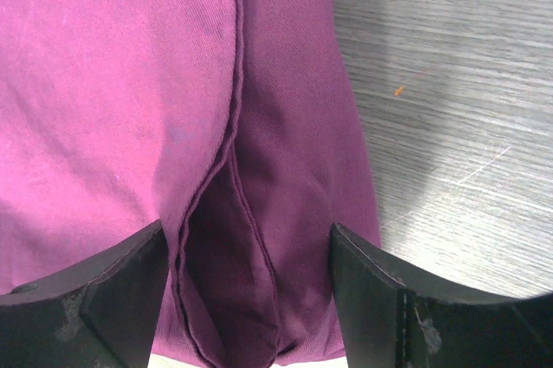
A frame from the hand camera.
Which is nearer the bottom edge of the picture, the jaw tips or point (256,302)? Point (256,302).
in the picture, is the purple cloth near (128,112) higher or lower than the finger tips Higher.
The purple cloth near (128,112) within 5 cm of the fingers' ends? No.
